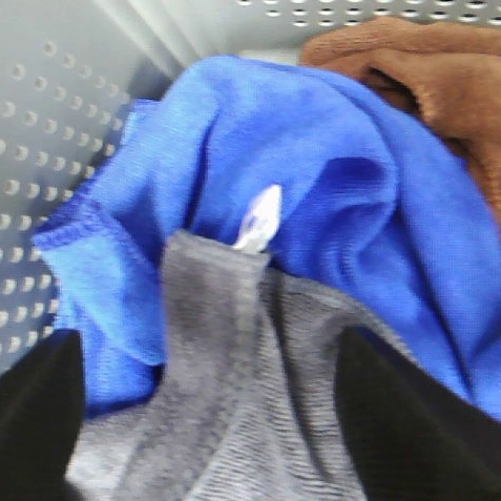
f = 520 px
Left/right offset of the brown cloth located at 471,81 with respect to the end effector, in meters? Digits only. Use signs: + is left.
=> -0.096
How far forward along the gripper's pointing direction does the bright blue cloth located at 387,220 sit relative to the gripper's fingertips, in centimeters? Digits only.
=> 5.7
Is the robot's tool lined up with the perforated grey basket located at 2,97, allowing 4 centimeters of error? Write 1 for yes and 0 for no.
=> 0
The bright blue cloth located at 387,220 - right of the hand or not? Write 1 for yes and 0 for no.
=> 1
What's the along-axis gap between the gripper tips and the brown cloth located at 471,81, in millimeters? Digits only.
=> 93
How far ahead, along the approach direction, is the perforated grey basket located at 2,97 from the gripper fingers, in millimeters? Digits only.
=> 38
